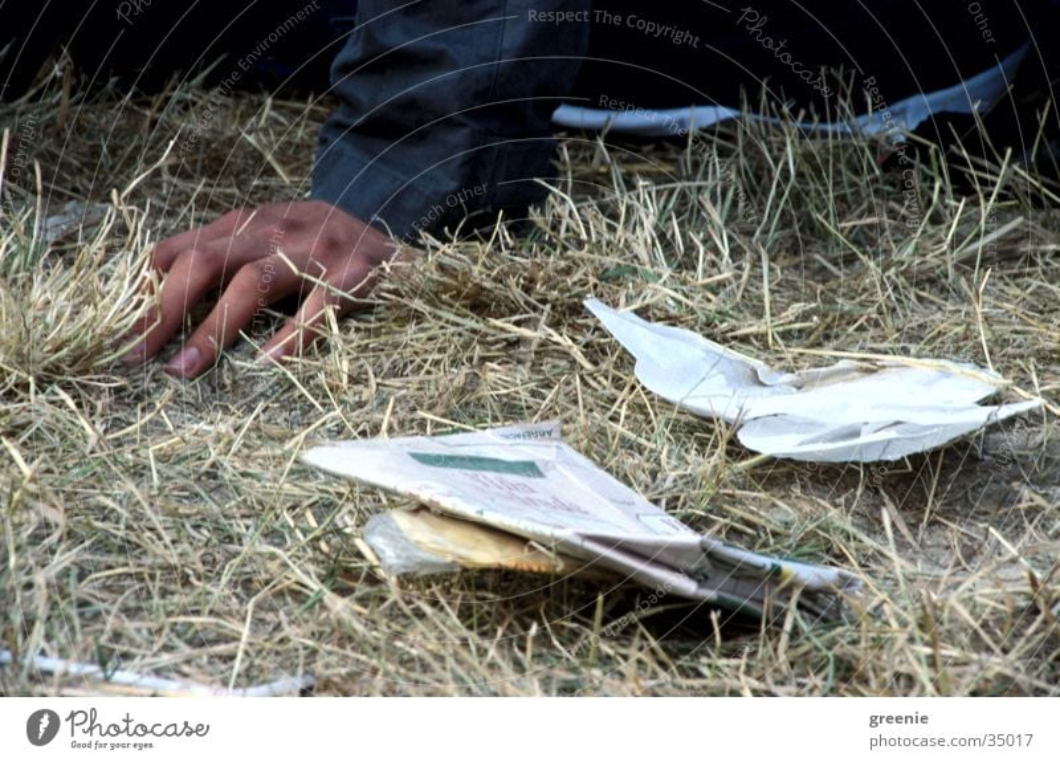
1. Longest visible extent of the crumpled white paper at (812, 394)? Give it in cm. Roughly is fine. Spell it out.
twenty-six centimetres
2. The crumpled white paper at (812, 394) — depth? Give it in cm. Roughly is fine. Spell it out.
one hundred fourteen centimetres
